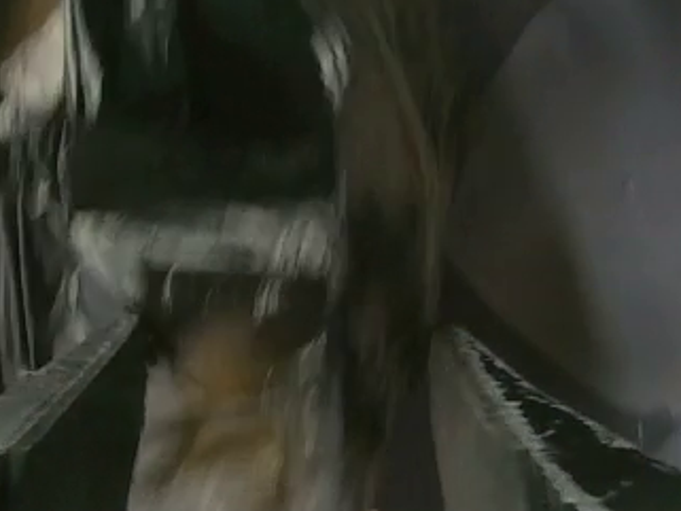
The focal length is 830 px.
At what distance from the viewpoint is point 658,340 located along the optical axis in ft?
1.370

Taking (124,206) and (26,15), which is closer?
(124,206)

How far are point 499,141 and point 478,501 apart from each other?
15.00 inches

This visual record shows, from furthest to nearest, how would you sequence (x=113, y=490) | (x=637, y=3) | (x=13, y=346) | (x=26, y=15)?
(x=637, y=3), (x=13, y=346), (x=26, y=15), (x=113, y=490)

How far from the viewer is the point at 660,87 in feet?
1.361

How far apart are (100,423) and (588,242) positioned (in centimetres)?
36.3

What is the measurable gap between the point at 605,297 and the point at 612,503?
0.377 metres

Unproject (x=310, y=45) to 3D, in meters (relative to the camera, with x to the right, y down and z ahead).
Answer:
(-0.005, -0.036, 0.139)

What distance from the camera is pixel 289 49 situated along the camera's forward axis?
5.54 inches

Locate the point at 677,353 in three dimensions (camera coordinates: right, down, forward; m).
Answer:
(0.167, 0.048, 0.412)

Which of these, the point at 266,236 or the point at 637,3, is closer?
the point at 266,236

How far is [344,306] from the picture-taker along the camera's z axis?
0.478ft

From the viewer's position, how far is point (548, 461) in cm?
8.8

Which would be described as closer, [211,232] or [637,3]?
[211,232]

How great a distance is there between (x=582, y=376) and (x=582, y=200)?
0.093m

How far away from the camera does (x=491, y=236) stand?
47.5cm

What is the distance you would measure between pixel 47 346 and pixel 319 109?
99 mm

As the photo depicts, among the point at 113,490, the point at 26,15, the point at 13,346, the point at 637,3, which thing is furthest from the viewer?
the point at 637,3

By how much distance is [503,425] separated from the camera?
0.328 ft

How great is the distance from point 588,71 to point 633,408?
0.178 metres

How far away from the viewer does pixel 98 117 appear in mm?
154

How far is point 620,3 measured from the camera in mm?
427

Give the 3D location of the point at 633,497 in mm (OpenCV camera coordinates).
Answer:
(27, 22, 78)
